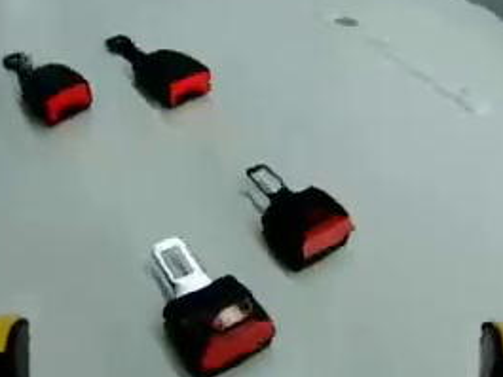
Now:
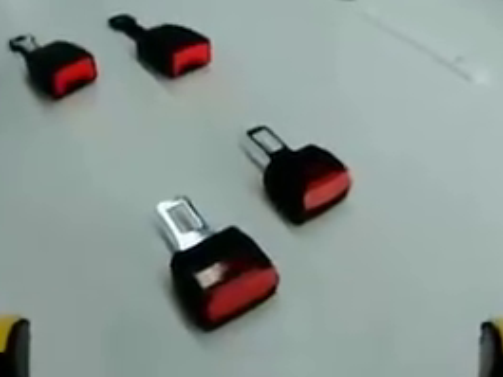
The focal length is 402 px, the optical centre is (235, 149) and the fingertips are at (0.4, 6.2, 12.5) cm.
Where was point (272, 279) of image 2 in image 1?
[268, 331]
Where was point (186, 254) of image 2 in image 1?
[180, 302]
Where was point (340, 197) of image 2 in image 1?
[340, 244]
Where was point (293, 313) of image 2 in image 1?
[290, 363]
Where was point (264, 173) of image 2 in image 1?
[263, 215]
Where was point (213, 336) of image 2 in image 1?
out of view
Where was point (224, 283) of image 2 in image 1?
[219, 333]
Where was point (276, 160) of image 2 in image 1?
[275, 201]
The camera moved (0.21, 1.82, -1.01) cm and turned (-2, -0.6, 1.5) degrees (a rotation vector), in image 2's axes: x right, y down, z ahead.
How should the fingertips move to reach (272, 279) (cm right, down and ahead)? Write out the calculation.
Match in image 1: (268, 331)
Lens distortion: too large to triangulate
Estimated depth ≈ 21.7 cm
Right of the camera ≈ 2.1 cm
Down from the camera ≈ 7.3 cm
From the fingertips = (right, down, depth) - fingertips = (2.1, 7.3, 21.7) - (0.4, 6.2, 12.5) = (1.7, 1.1, 9.2) cm
If I closed now, would that point be between the fingertips? no
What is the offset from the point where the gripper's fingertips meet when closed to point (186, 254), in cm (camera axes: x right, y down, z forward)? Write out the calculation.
Match in image 1: (180, 302)
Lens distortion: too large to triangulate
Estimated depth ≈ 22.0 cm
Right of the camera ≈ -2.7 cm
Down from the camera ≈ 5.9 cm
From the fingertips = (right, down, depth) - fingertips = (-2.7, 5.9, 22.0) - (0.4, 6.2, 12.5) = (-3.1, -0.3, 9.5) cm
If I closed now, would that point be between the fingertips? no
